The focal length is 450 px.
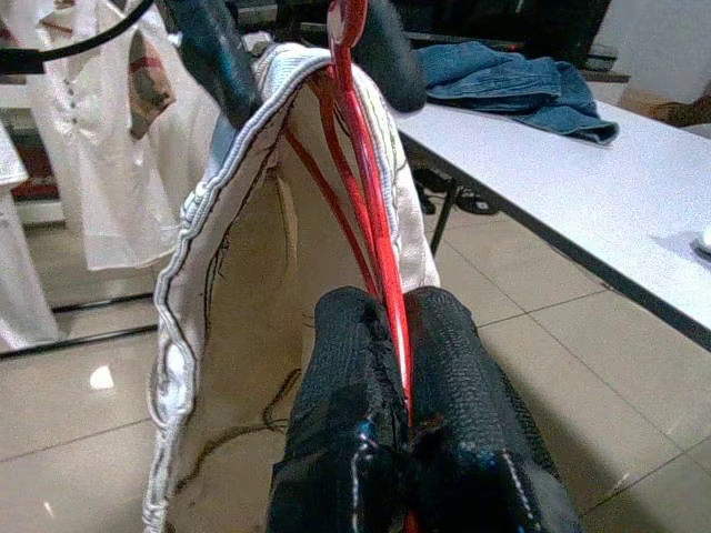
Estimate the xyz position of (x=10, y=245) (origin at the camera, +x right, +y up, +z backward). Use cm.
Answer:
(-69.1, 4.1, -88.5)

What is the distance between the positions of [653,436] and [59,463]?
1388 mm

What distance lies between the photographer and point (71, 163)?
3.046 feet

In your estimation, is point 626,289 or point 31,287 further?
point 31,287

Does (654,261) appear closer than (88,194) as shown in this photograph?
Yes

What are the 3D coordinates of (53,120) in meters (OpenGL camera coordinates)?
(-0.594, 0.290, -0.869)

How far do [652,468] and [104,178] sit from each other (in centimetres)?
142.5

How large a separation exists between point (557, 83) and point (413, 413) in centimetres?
86.2

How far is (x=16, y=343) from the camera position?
3.647 feet

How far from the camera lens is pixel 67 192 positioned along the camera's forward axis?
983 mm

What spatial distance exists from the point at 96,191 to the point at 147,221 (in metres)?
0.14

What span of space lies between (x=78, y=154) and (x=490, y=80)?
0.84 metres

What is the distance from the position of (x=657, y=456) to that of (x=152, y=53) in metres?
1.44

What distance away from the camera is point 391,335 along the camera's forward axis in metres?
0.07

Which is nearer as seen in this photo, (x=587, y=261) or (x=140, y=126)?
(x=587, y=261)

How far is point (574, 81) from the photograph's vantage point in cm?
78.5

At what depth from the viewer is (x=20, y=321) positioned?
1084 mm

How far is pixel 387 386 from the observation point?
6.5 cm

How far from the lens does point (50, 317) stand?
1.11m

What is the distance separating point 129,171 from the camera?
972mm

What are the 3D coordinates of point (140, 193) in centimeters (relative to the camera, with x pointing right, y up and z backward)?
(-49.8, 16.9, -103.1)
